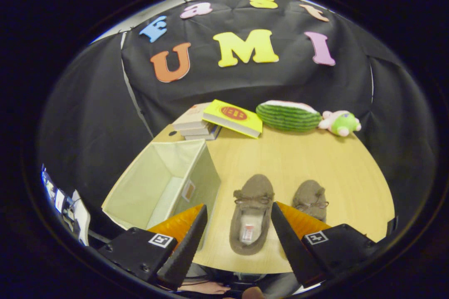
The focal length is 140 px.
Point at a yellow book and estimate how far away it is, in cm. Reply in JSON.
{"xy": [224, 114], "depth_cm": 57.5}
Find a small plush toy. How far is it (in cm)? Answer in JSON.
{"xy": [341, 121], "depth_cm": 47.0}
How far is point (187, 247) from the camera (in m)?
0.072
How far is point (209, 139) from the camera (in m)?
0.651
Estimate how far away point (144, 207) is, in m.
0.305
